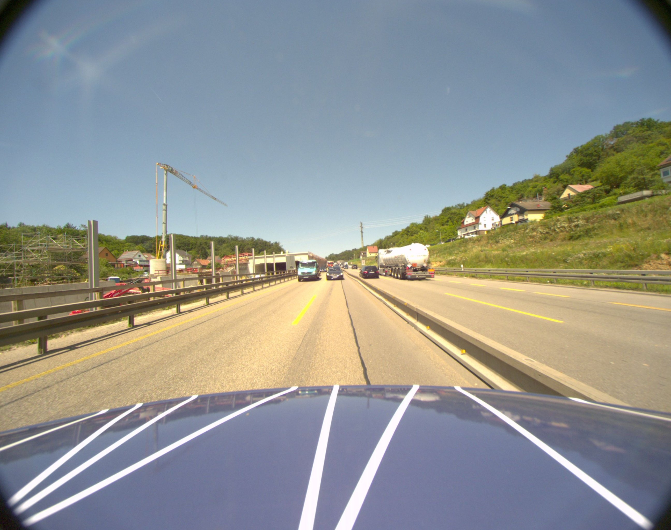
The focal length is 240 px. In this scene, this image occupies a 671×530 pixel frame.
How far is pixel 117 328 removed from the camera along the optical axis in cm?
730

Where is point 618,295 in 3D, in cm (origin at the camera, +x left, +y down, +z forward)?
(-1205, 117, 1010)

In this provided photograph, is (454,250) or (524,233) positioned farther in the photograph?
(454,250)

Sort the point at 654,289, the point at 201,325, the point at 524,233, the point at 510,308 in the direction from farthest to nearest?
the point at 524,233 → the point at 654,289 → the point at 510,308 → the point at 201,325

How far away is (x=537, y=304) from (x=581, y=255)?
562 inches

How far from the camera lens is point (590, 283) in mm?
11981

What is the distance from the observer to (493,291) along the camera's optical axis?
12.6 meters

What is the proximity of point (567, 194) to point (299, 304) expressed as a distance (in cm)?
10185

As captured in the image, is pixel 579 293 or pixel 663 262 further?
pixel 663 262

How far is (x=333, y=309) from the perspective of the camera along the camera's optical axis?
901cm

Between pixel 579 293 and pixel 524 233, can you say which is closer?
pixel 579 293

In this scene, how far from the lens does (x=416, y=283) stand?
19.3m

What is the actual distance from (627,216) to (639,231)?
4.16m

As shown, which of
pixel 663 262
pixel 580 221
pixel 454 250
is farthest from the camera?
pixel 454 250

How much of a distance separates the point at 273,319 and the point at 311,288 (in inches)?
371

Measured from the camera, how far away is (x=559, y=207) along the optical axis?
6219 cm

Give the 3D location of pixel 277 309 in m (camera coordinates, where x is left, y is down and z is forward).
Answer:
(2.39, 1.65, 9.43)

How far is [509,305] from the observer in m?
8.61

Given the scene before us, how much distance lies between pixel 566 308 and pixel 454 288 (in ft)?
22.3

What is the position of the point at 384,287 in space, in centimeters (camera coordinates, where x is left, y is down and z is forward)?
(-329, 139, 1615)

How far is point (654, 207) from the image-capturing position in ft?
91.4

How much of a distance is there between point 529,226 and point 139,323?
53.9 m

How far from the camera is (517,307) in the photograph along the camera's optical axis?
824cm
